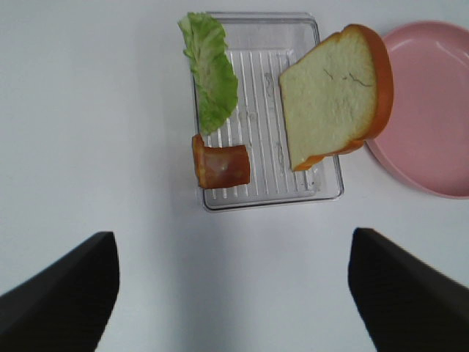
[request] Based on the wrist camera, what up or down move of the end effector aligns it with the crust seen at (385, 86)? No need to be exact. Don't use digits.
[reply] Up twenty-eight millimetres
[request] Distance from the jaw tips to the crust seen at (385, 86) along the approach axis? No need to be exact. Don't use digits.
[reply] One hundred sixty-eight millimetres
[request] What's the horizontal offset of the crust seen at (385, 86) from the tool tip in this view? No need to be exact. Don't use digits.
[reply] Right one hundred fifteen millimetres
